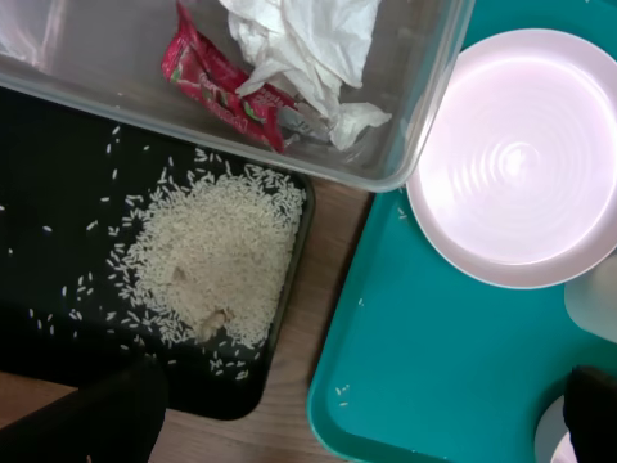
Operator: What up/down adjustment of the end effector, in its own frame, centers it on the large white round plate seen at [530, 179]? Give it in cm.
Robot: It's 3.2 centimeters down in the gripper's frame.
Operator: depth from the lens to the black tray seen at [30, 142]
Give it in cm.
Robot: Roughly 29.2 centimeters.
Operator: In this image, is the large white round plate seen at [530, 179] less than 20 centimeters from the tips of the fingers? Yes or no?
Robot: no
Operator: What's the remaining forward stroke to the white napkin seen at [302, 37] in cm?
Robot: Estimated 20.3 centimeters.
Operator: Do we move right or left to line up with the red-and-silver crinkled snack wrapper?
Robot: Left!
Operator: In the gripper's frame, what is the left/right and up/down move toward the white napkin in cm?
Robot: About 3.9 centimeters left and 6.7 centimeters up.
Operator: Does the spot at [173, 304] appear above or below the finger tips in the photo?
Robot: In the photo, the spot at [173, 304] is above the finger tips.
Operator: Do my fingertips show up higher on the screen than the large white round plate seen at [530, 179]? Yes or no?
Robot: No.
